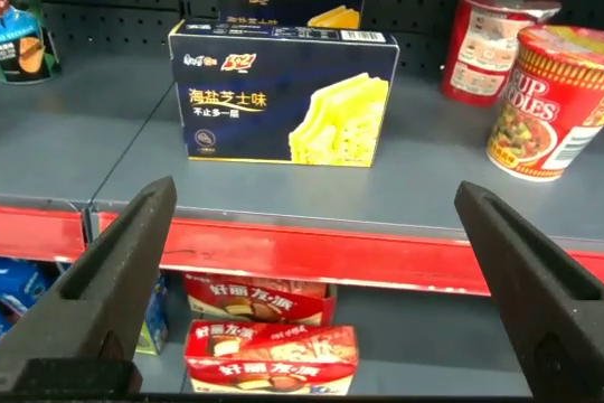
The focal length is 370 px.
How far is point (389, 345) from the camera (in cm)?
64.0
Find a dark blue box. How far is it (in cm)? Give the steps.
Pixel: (283, 99)
Edge pixels: (177, 86), (388, 96)
Size in the image = sqrt((388 - 177)^2 + (96 - 86)^2) = 211 px
True size: about 15.6 cm
Depth = focal length * true size / size in the image = 370 * 15.6 / 211 = 27.4 cm
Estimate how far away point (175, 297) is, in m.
0.657
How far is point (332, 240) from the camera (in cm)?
26.1
